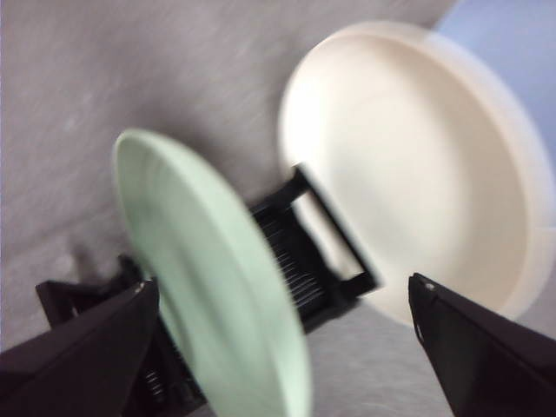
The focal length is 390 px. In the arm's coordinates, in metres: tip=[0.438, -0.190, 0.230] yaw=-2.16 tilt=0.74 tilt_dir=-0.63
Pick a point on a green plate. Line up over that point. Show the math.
Green plate: at (228, 312)
Spot straight below the gripper: (281, 304)
Gap right in the picture ≈ -0.031 m
Gap up in the picture ≈ 0.008 m (measured in the arm's xy plane; from this camera angle, the point appears below the landing spot)
Picture right, in the arm's axes = (cos(yaw), sin(yaw)) = (cos(-2.16), sin(-2.16)) = (-0.556, -0.831)
Picture up, in the arm's axes = (-sin(yaw), cos(yaw)) = (0.831, -0.556)
Move = gap right * picture right + gap up * picture up = -0.031 * (-0.556, -0.831) + 0.008 * (0.831, -0.556) = (0.024, 0.021) m
Goal = tip + move = (0.438, -0.190) + (0.024, 0.021) = (0.462, -0.169) m
Distance to move = sqrt(0.024^2 + 0.021^2) = 0.032 m
Lined up before moving (within 0.02 m)? 0.032 >= 0.02, so no
